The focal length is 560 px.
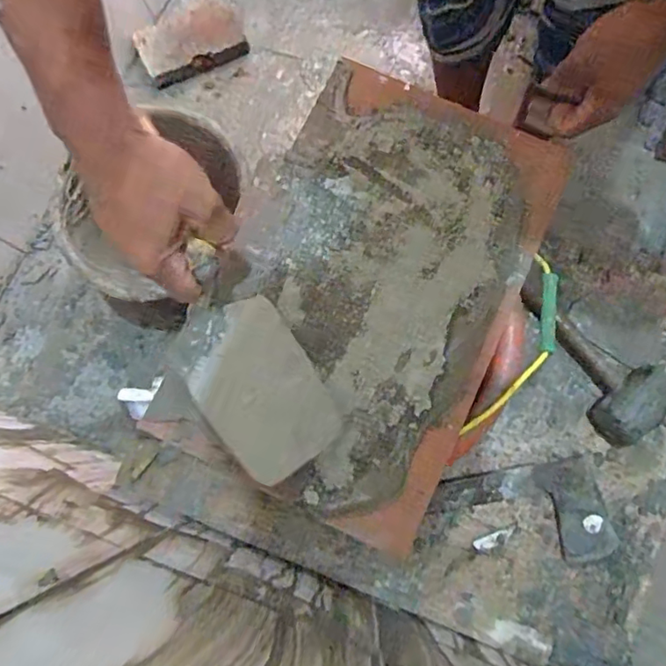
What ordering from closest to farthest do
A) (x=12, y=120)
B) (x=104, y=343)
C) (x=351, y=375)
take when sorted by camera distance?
(x=351, y=375)
(x=12, y=120)
(x=104, y=343)

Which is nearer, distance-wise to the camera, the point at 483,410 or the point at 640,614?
the point at 483,410

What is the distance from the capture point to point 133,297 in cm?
80.4

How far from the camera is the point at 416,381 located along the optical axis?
47.1 cm

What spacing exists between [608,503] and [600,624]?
0.451ft

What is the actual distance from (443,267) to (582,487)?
35.9 cm

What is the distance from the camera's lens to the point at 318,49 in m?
1.08

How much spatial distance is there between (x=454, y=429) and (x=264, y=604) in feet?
0.81

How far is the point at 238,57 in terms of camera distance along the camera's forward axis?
1.06 meters

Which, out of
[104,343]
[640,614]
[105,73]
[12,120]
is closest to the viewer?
[105,73]

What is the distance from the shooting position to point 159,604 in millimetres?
454

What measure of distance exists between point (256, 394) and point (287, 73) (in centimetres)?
83.5

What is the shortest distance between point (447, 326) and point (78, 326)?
28.46 inches

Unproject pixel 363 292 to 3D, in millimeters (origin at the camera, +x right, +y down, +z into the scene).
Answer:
(27, -36, 494)

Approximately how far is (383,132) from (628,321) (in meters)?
0.41

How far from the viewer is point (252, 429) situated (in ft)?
1.40

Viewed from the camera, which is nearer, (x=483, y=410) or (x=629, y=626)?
(x=483, y=410)

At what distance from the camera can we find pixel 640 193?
1.00m

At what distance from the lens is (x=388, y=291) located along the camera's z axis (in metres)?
0.49

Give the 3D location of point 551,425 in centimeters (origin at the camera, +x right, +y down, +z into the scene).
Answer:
(26.6, 11.2, 68.1)

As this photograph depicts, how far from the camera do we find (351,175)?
51.1 cm

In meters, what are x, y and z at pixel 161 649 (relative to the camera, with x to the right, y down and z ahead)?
(-0.111, 0.205, 0.379)

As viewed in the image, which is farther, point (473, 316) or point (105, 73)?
point (473, 316)
